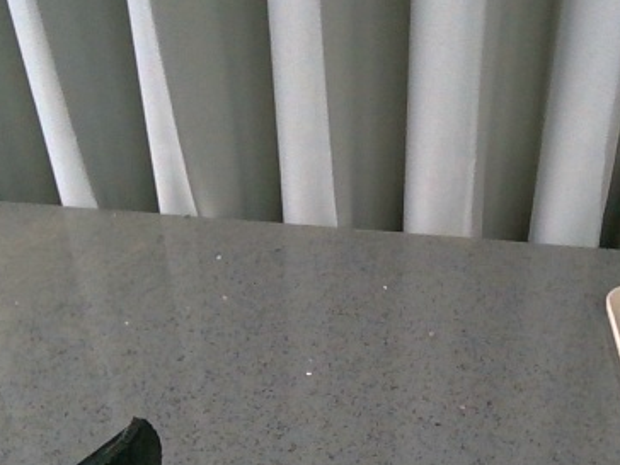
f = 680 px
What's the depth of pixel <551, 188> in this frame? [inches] 26
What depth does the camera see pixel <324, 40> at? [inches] 24
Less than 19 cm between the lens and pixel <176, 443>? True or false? False.
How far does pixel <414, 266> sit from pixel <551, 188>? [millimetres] 161
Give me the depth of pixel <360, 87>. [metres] 0.67
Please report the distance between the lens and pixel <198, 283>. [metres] 0.63
